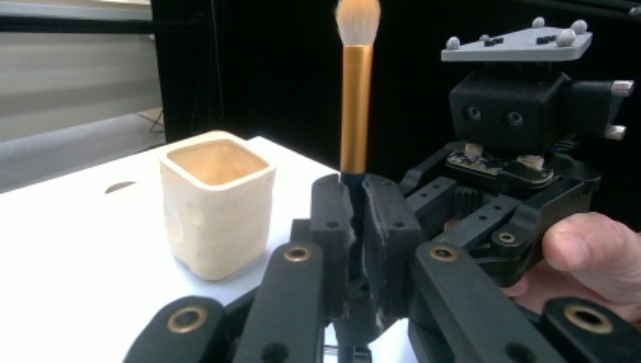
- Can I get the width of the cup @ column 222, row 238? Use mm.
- My estimate is 95 mm.
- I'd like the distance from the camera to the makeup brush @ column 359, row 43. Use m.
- I'd estimate 0.089 m.
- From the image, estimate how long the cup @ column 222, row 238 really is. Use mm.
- Around 146 mm, longest side.
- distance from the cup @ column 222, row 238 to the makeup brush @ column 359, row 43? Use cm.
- 23.3 cm or so.
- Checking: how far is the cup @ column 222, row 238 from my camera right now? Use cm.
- Around 28.3 cm.
